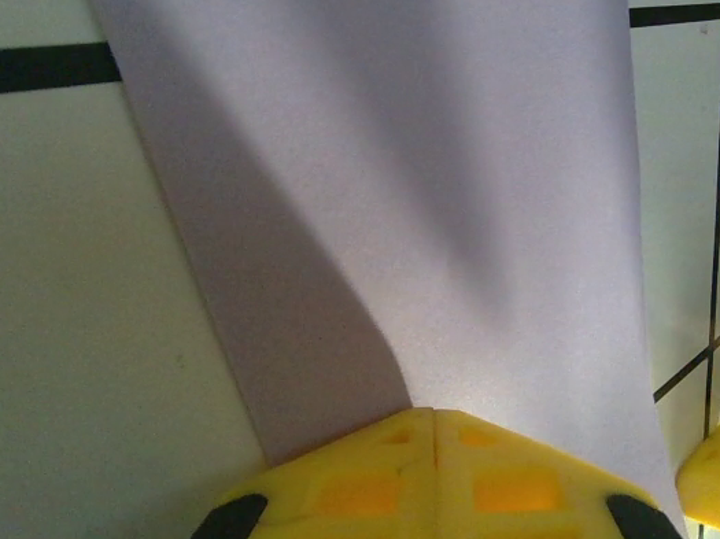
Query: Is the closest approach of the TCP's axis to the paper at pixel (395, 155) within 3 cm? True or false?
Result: False.
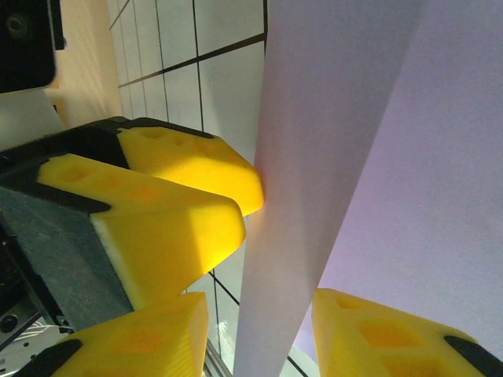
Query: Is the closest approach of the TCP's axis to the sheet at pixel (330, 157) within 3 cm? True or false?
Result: False.
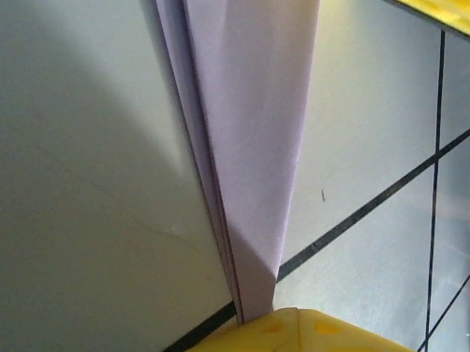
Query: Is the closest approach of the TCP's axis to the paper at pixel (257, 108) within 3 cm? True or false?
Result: False.
